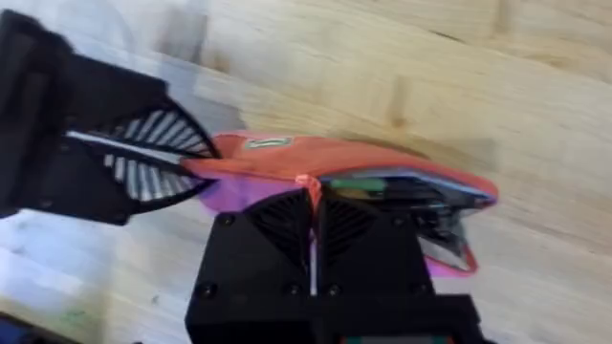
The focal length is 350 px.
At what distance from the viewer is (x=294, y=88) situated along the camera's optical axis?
1.043 ft

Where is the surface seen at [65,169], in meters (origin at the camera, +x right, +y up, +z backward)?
(-0.128, -0.001, -0.183)

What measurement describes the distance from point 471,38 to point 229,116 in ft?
0.742

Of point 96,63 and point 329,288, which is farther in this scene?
point 96,63

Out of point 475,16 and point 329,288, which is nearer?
point 329,288

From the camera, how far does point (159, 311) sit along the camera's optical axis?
1.075 ft

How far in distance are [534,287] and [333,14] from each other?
0.298 meters

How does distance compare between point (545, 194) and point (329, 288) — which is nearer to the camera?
point (329, 288)

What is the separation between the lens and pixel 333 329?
0.096 meters

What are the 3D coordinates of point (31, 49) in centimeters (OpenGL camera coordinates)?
(-13.7, 5.8, -17.2)

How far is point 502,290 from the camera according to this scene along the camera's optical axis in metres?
0.305

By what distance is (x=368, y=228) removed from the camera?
143mm

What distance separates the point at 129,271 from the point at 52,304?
0.084m

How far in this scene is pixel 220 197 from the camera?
25.8 cm

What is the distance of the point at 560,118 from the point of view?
30.0cm

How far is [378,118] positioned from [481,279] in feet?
0.549

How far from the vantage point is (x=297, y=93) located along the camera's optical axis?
318 mm

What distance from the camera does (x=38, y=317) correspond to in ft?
1.103

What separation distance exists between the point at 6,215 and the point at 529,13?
0.397 metres

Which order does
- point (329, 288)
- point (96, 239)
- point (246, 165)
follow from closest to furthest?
point (329, 288) < point (246, 165) < point (96, 239)

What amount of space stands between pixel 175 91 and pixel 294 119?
11.5 cm

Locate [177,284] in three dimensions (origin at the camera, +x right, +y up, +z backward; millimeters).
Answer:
(-124, -110, -326)

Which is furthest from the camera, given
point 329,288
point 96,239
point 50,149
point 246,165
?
point 96,239
